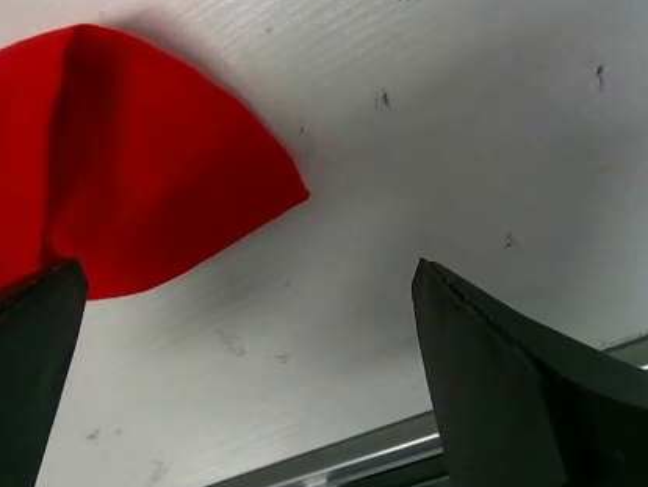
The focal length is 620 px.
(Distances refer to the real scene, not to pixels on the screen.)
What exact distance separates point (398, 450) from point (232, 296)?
8.6 cm

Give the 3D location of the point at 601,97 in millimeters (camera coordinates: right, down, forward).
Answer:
(68, -36, 153)

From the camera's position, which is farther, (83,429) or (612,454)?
(83,429)

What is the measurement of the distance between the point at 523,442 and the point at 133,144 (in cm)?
11.3

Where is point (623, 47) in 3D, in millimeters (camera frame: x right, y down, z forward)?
(70, -46, 146)

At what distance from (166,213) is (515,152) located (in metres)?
0.095

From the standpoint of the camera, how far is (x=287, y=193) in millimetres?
166

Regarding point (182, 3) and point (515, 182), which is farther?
point (515, 182)

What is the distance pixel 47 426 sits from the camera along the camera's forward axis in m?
0.125

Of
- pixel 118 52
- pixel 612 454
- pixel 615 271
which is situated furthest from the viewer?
pixel 615 271

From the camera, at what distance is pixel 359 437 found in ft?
0.742

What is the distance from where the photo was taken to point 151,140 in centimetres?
15.4

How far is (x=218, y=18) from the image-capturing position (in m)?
0.145

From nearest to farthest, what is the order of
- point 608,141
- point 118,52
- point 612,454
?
point 612,454 → point 118,52 → point 608,141

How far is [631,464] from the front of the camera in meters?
0.065

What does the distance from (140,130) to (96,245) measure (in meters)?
0.037

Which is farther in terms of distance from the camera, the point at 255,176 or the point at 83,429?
the point at 83,429

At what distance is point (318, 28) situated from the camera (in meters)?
0.146

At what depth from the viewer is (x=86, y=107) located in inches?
5.56

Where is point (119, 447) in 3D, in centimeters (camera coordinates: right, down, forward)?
(-7.9, 7.9, 23.6)

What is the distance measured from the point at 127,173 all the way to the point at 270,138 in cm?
3.9

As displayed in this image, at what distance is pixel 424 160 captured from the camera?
16.4 centimetres

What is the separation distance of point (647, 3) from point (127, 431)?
213mm
